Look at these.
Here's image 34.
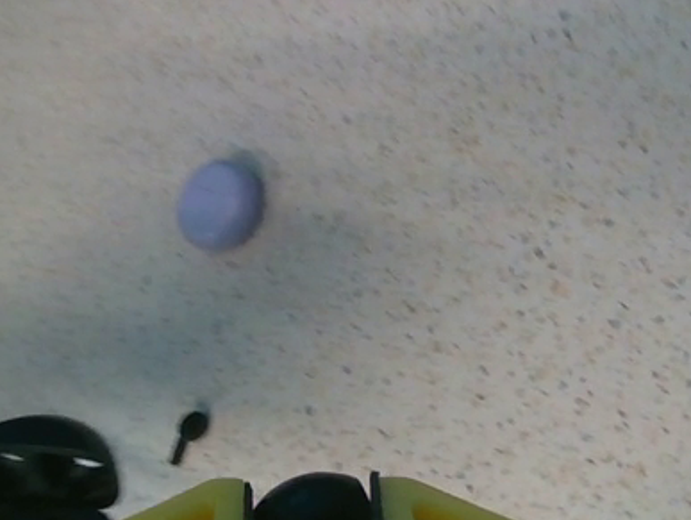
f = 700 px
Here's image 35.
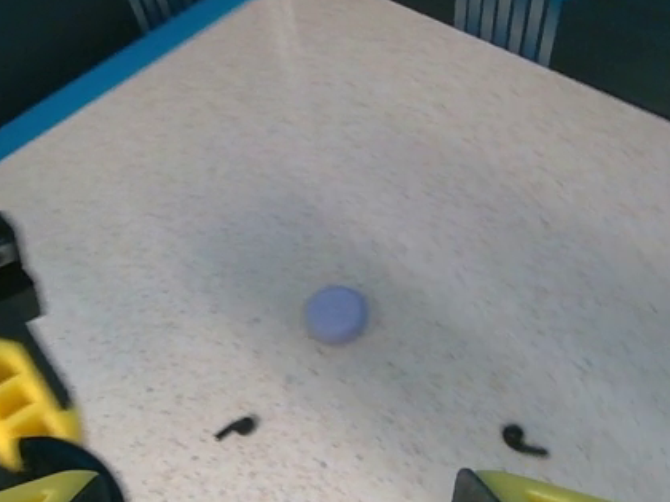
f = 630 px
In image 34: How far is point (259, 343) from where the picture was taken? 346 mm
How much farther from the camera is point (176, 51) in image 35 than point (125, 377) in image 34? 393 mm
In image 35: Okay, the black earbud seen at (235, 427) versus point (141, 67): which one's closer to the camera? the black earbud seen at (235, 427)
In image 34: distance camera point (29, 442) 167 mm
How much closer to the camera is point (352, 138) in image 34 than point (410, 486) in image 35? 82 mm
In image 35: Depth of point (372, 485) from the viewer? 433 mm
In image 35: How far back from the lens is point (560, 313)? 501 mm
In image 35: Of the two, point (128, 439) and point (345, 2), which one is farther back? point (345, 2)
